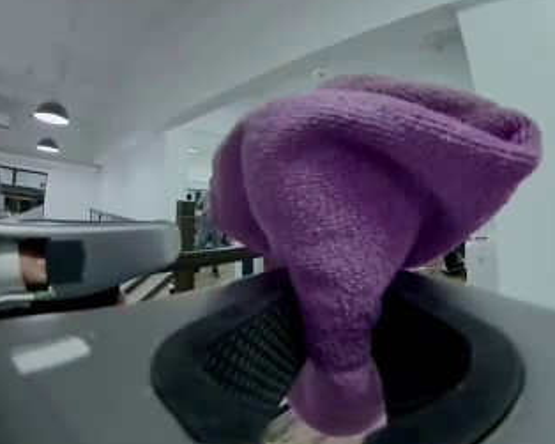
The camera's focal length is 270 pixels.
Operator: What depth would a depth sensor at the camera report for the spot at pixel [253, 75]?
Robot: The camera is 1.68 m from the spot at pixel [253, 75].
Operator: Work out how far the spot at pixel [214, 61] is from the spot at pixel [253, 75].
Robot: Just about 0.66 m.
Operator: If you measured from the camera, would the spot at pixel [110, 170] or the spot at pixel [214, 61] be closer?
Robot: That would be the spot at pixel [214, 61].
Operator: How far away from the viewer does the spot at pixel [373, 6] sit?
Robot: Roughly 1.01 m from the viewpoint.
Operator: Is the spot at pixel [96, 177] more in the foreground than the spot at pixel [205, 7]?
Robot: no
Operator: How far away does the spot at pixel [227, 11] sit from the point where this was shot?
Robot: It's about 1.96 m away.
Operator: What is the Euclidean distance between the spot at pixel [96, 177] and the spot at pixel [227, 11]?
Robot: About 6.36 m apart.
